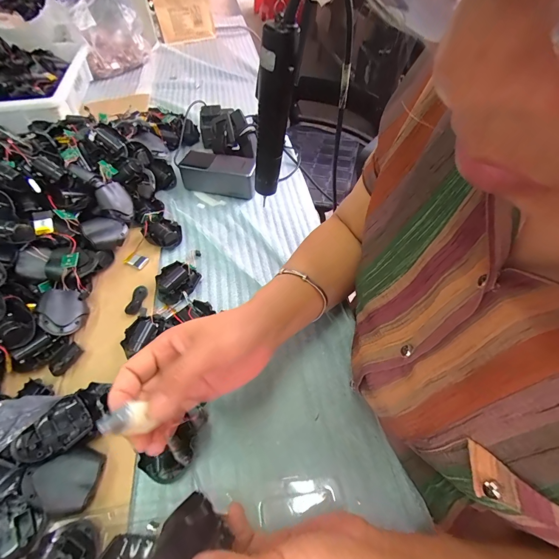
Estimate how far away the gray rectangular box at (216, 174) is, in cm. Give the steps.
Edge pixels: (177, 166), (254, 178)
Actual span ≈ 13.7 cm
Span in the image = √((254 - 177)² + (178 - 166)²) = 78 px
Focal length ≈ 300 px
Depth = focal length · actual span / span in the image = 300 · 13.7 / 78 = 52.7 cm
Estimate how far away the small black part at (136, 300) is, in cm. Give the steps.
Edge pixels: (144, 286), (129, 315)
Actual span ≈ 4.3 cm
Span in the image = √((144 - 129)² + (315 - 286)²) = 33 px
Depth = focal length · actual span / span in the image = 300 · 4.3 / 33 = 39.1 cm
